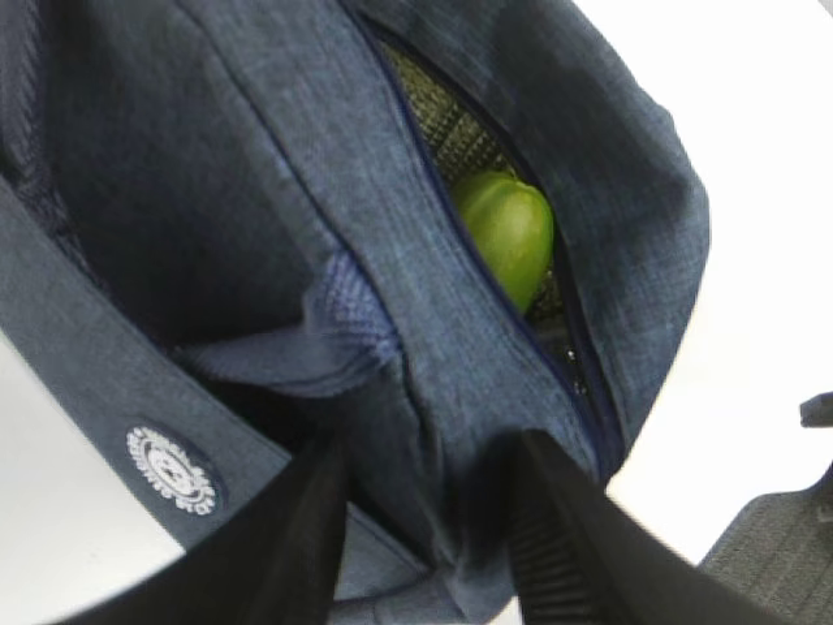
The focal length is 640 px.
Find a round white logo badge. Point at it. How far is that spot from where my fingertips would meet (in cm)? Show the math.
Where the fingertips would meet: pixel (428, 459), depth ≈ 12.0 cm
Round white logo badge: pixel (160, 458), depth ≈ 17.0 cm
Ahead = object depth − fingertip depth = 17.0 − 12.0 = 5.0 cm
Right of the fingertips ≈ -7.0 cm
Down from the fingertips ≈ 1.3 cm
Straight-line distance = √(ahead² + right² + down²) = √(5.0² + (-7.0)² + 1.3²) = 8.7 cm
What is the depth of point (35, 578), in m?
0.240
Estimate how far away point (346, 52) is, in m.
0.113
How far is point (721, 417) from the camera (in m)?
0.378
